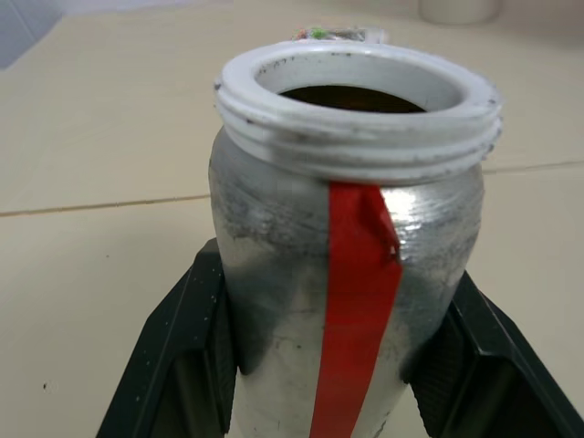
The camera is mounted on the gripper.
real distance pixel (231,288) to pixel (261,286) (cm): 1
pixel (261,286) z distance from camera (cm): 6
lens-to-pixel (231,288) distance (cm): 6
